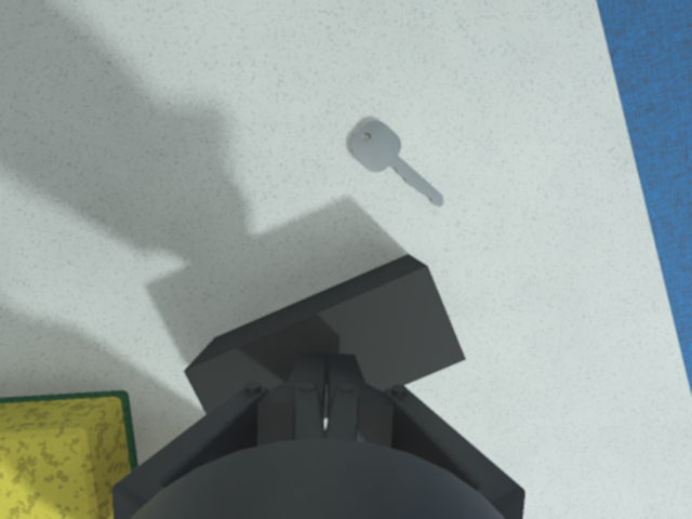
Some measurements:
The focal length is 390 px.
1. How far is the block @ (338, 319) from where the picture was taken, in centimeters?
14.8 centimeters
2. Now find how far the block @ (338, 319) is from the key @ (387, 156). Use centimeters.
7.8 centimeters
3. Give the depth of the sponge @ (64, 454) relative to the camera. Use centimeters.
15.6 centimeters
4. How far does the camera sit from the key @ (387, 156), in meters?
0.176 meters
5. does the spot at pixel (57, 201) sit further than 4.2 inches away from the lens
yes
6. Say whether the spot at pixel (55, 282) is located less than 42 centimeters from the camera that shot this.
yes
